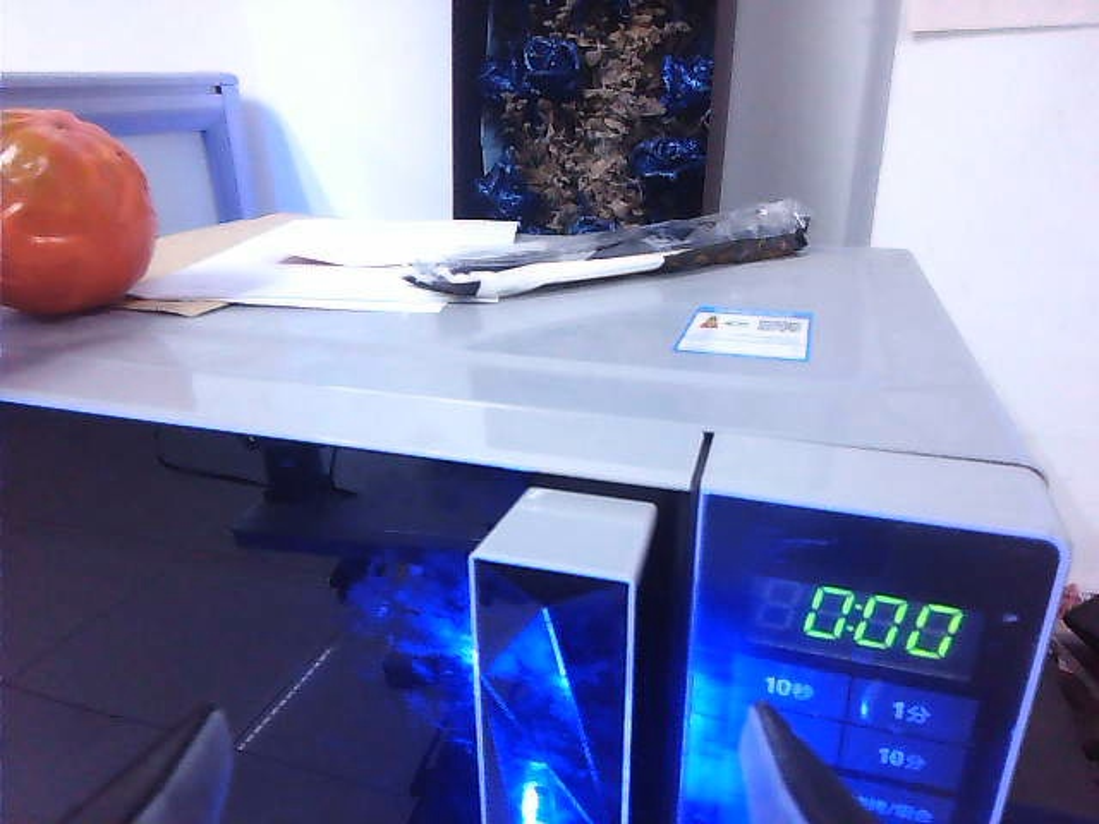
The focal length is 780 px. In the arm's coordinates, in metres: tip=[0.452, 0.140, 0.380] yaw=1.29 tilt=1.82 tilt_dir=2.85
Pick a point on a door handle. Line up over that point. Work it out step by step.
Door handle: at (560, 660)
Going straight down, the gripper lands at: (491, 820)
Gap right in the image ≈ 0.007 m
Gap up in the image ≈ 0.065 m
Image right, in the arm's axes = (cos(yaw), sin(yaw)) = (cos(1.29), sin(1.29)) = (0.277, 0.961)
Image up, in the arm's axes = (-sin(yaw), cos(yaw)) = (-0.961, 0.277)
Move = gap right × image right + gap up × image up = 0.007 × (0.277, 0.961) + 0.065 × (-0.961, 0.277) = (-0.061, 0.025) m
Target = tip + move = (0.452, 0.140) + (-0.061, 0.025) = (0.391, 0.165) m
Length of the move = √((-0.061)² + 0.025²) = 0.066 m
Lined up already (within 0.02 m)? 0.066 ≥ 0.02, so no
